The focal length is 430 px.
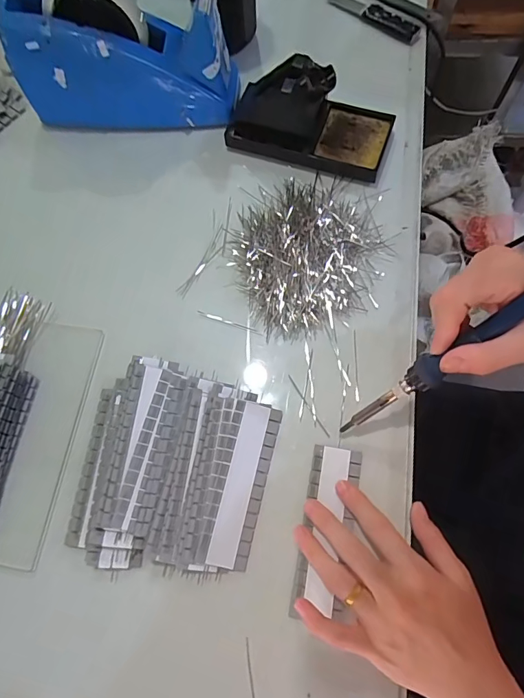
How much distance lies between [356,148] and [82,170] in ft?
0.932

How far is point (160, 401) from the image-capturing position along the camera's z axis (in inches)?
14.02

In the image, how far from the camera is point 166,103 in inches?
17.73

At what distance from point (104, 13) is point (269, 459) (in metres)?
0.417

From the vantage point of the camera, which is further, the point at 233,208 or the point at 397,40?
the point at 397,40

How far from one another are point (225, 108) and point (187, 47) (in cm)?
6.4

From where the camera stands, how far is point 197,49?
0.407 m

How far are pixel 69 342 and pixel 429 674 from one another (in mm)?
375

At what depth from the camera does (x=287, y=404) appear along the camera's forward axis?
1.195ft

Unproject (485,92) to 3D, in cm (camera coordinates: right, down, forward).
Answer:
(59.3, -68.0, 114.6)

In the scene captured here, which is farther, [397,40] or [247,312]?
[397,40]

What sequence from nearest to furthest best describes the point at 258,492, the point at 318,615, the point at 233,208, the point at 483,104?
1. the point at 318,615
2. the point at 258,492
3. the point at 233,208
4. the point at 483,104

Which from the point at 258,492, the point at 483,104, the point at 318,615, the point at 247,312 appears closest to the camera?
the point at 318,615

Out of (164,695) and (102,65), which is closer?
(164,695)

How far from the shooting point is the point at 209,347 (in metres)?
0.383

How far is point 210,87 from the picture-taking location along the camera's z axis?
1.435 ft

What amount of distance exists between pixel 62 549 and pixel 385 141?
475mm

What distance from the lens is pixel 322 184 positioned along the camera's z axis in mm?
438

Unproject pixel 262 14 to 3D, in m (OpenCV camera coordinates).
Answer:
(0.001, -0.383, 0.504)

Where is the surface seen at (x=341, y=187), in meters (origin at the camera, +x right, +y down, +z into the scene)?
(0.080, -0.162, 0.437)

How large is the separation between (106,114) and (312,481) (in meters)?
0.426

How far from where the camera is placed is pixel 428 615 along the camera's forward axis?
27.6 centimetres

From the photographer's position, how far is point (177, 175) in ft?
1.487
